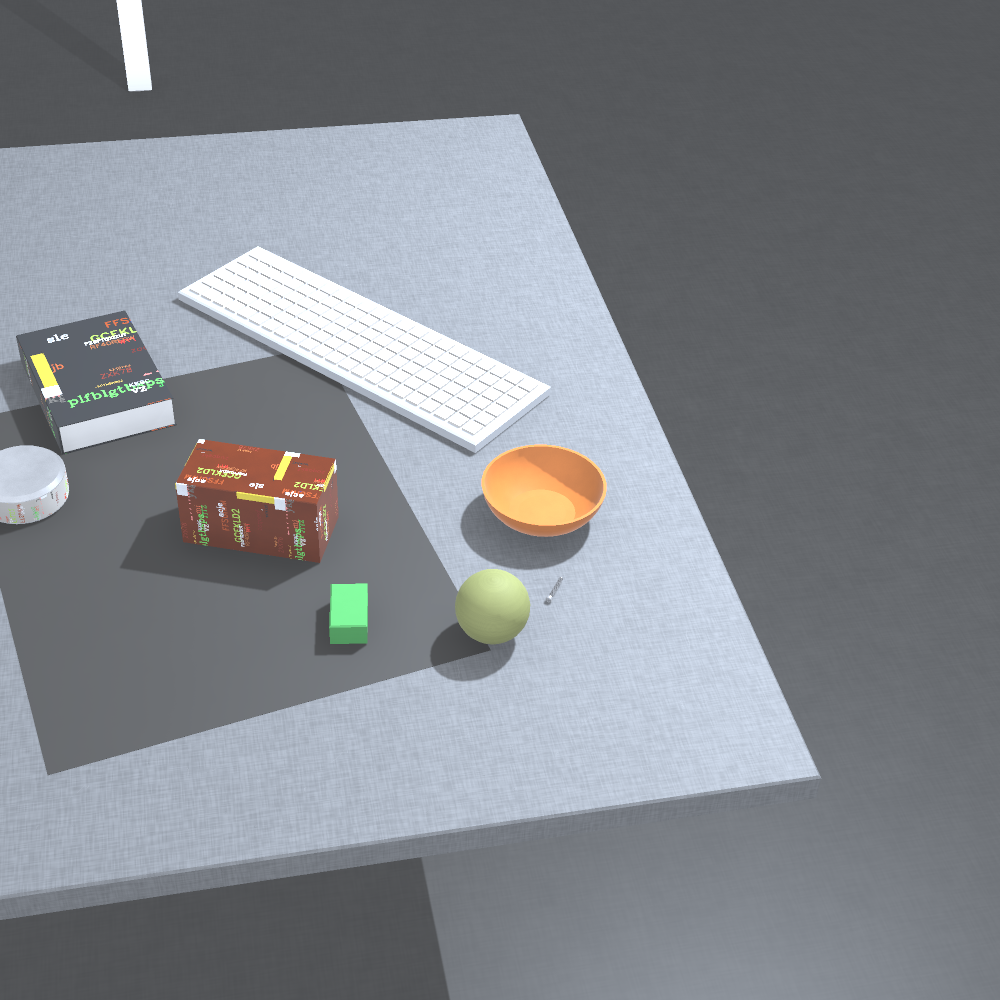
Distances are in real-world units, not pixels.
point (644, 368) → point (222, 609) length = 161 cm
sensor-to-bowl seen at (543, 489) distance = 154 cm
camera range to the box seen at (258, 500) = 142 cm
